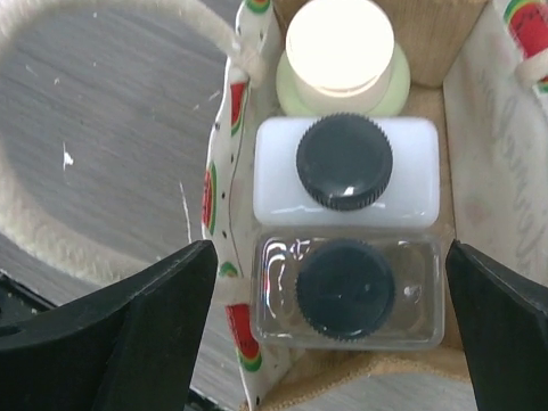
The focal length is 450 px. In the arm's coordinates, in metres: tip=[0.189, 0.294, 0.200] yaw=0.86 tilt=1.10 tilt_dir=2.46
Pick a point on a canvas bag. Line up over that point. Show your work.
Canvas bag: pixel (523, 162)
Spot straight below the gripper: (331, 253)
Error right in the image ≈ 0.102 m
Error up in the image ≈ 0.060 m
Image right, in the arm's axes = (cos(yaw), sin(yaw)) = (cos(0.86), sin(0.86)) = (0.652, 0.758)
Image up, in the arm's axes = (-sin(yaw), cos(yaw)) = (-0.758, 0.652)
Move = error right × image right + error up × image up = 0.102 × (0.652, 0.758) + 0.060 × (-0.758, 0.652) = (0.021, 0.116) m
New position = tip + move = (0.189, 0.294) + (0.021, 0.116) = (0.210, 0.410) m
Distance to move = √(0.021² + 0.116²) = 0.118 m
Lined up already (within 0.02 m)? 0.118 ≥ 0.02, so no
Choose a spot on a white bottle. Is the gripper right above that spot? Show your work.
White bottle: pixel (341, 170)
Spot straight below the gripper: (331, 253)
Error right in the image ≈ 0.004 m
Error up in the image ≈ 0.030 m
Image right, in the arm's axes = (cos(yaw), sin(yaw)) = (cos(0.86), sin(0.86)) = (0.652, 0.758)
Image up, in the arm's axes = (-sin(yaw), cos(yaw)) = (-0.758, 0.652)
Move = error right × image right + error up × image up = 0.004 × (0.652, 0.758) + 0.030 × (-0.758, 0.652) = (-0.020, 0.023) m
New position = tip + move = (0.189, 0.294) + (-0.020, 0.023) = (0.169, 0.317) m
Distance to move = √((-0.020)² + 0.023²) = 0.030 m
Lined up (within 0.02 m)? 0.030 ≥ 0.02, so no
